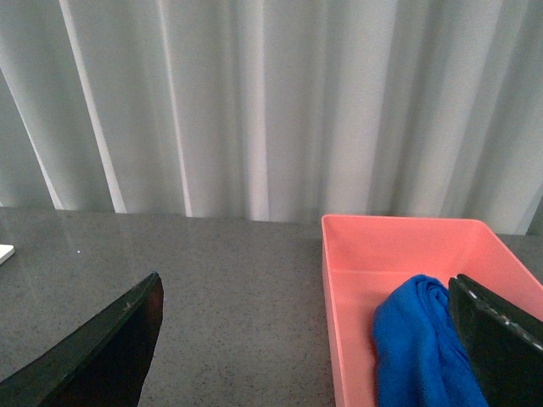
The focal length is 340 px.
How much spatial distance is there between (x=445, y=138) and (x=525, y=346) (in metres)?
0.58

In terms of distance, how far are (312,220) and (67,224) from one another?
51.1 centimetres

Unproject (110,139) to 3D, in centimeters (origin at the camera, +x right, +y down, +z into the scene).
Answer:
(-30.9, -13.1, 64.4)

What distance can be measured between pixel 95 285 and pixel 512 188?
29.11 inches

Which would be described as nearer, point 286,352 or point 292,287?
point 286,352

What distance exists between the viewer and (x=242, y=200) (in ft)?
2.36

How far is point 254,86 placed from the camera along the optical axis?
567mm

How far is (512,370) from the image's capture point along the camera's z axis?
0.08 meters

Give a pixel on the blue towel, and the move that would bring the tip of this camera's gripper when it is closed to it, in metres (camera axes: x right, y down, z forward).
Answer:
[421,342], offset (0.145, 0.116, 0.242)

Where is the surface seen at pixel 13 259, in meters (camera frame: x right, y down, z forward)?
(-0.457, 0.093, 0.593)

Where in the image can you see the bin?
[339, 280]

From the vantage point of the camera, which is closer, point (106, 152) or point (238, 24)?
point (238, 24)

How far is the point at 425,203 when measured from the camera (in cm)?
64.6

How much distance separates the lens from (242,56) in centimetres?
56.3

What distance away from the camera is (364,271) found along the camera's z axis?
21.65 inches

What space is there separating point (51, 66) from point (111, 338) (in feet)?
2.31

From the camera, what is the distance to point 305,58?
0.56m

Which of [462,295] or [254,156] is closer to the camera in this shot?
[462,295]

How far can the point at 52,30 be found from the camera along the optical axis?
570mm
